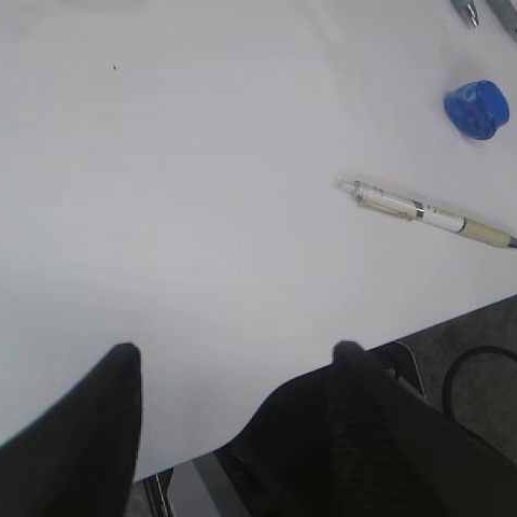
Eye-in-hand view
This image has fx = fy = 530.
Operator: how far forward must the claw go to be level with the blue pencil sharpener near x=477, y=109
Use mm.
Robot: 276 millimetres.
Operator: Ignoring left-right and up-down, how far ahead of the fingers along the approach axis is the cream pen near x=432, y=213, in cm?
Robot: 25.5 centimetres.
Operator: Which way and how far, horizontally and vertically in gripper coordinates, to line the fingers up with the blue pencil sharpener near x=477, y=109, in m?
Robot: Right: 0.168 metres and up: 0.025 metres.
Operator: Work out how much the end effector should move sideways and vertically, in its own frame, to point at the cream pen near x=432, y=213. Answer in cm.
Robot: Right: 14.0 centimetres and down: 4.3 centimetres.
